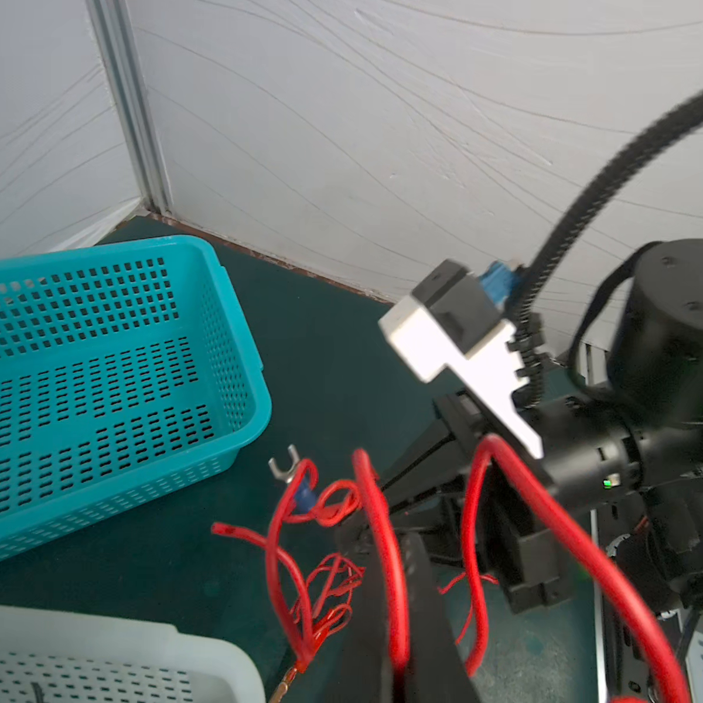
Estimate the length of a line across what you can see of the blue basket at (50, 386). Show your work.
Real span ≈ 24.6 cm
Opposite edges: (18, 259), (59, 536)
Apparent span = √((59 − 18)² + (536 − 259)²) = 280 px
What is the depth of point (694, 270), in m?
0.17
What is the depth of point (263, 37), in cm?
47.1
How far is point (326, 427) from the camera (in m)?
0.45
